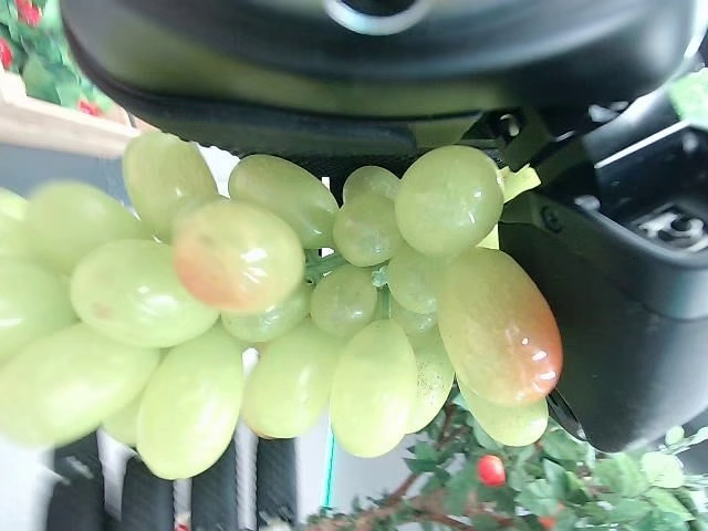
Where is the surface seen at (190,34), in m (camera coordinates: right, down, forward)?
(-0.022, -0.030, 0.041)

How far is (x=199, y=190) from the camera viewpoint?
0.271ft

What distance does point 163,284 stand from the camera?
0.067 metres

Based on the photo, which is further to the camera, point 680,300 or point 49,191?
point 49,191

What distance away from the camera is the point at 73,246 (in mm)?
76

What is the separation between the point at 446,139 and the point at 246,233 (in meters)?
0.042

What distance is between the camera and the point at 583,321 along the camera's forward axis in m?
0.055

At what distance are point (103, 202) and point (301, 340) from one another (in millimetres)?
58

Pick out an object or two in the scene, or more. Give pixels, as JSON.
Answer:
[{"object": "grapes", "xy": [334, 330]}]

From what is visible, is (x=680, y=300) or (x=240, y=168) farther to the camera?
(x=240, y=168)

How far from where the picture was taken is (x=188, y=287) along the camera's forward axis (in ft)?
0.216

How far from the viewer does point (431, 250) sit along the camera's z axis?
0.071 m

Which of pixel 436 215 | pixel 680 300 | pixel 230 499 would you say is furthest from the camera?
pixel 230 499

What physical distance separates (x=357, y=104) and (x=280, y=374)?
65 millimetres

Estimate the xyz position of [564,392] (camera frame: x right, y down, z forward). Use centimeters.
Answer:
(3.8, 2.3, 6.7)

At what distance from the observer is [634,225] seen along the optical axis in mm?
50

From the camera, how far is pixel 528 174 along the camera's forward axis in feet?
0.252
